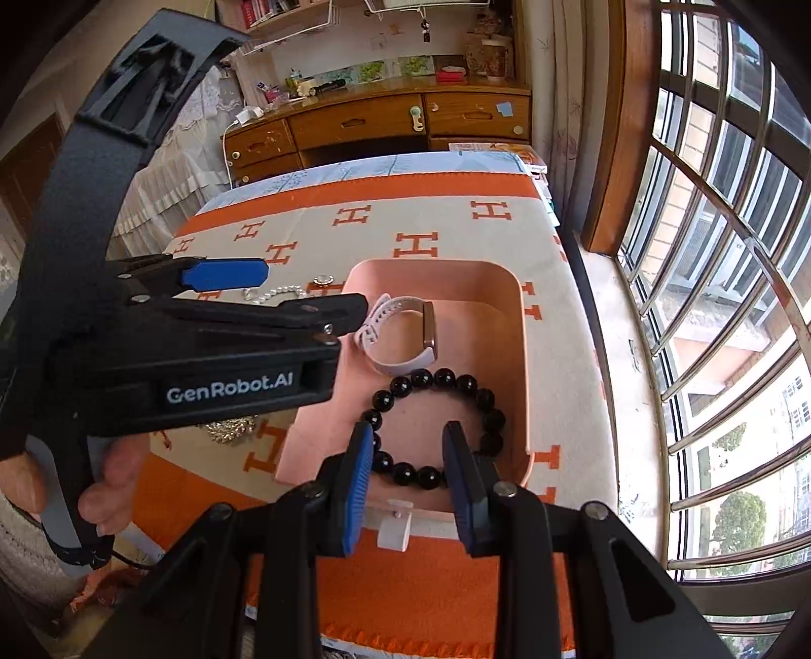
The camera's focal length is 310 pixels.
<question>If the pink tray at (477, 298) stays put, does the orange-and-cream cloth at (322, 220) need a nudge closer to the camera or farther from the camera to meet it?</question>
<answer>closer</answer>
<question>If a person carried the pink watch to the orange-and-cream cloth at (322, 220), would they be moving it farther from the camera or closer to the camera?</question>
<answer>farther</answer>
<question>Moving the pink tray at (477, 298) horizontally to reach the orange-and-cream cloth at (322, 220): right or left?</question>
<answer>left</answer>
